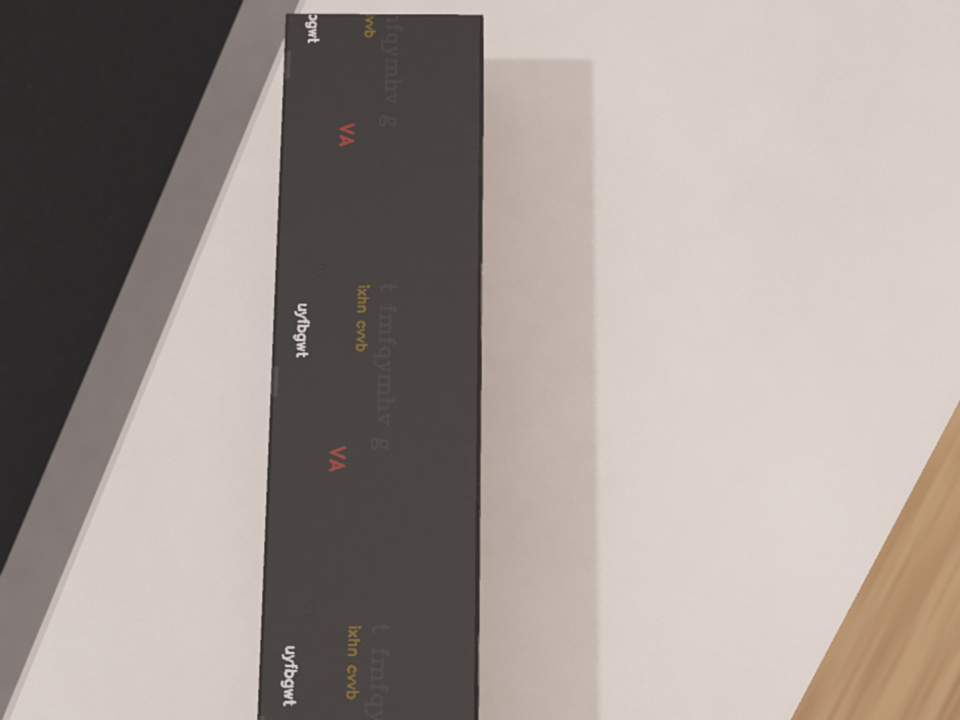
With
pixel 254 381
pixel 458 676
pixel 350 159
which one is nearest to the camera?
pixel 458 676

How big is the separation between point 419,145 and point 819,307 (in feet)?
0.327

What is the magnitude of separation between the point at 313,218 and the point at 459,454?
5.8 centimetres

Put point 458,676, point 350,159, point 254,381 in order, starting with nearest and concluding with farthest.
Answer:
1. point 458,676
2. point 350,159
3. point 254,381

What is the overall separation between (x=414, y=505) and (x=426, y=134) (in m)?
0.078

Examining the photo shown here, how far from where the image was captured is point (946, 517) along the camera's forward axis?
14.98 inches

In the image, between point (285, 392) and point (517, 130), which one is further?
point (517, 130)

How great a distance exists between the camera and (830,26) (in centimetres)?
41.2

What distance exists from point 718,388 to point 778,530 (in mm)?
34

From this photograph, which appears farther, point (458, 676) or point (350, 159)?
point (350, 159)

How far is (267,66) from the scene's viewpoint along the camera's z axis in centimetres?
119.8

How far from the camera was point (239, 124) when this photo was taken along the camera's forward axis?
3.894ft

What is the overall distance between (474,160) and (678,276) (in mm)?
61

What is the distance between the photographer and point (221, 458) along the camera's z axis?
0.386 metres

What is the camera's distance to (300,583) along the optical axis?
340mm

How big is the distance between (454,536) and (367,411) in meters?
0.031

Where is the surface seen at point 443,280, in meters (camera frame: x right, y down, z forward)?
(-0.007, -0.016, 0.356)

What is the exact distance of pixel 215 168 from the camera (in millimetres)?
1179

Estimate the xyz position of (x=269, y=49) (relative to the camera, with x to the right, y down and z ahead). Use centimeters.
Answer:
(-14.5, -21.3, 120.1)

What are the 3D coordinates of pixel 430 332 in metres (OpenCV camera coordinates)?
(-0.010, -0.006, 0.354)

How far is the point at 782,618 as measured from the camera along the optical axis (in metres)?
0.376

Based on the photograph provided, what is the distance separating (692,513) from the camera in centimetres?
38.2
